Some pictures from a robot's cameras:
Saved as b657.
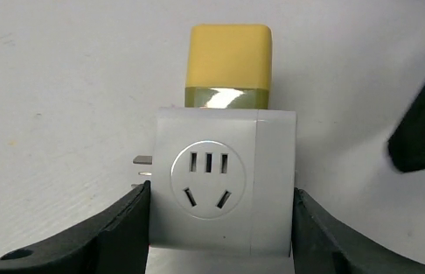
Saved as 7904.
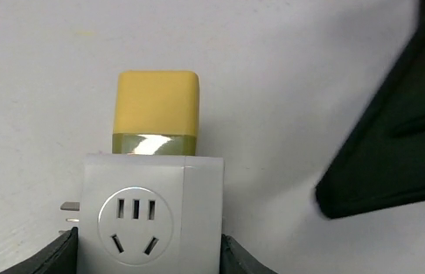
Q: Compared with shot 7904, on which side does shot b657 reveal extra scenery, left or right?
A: left
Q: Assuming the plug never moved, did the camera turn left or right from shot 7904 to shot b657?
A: left
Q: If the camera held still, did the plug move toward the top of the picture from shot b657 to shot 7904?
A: no
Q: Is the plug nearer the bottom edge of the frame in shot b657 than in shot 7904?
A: no
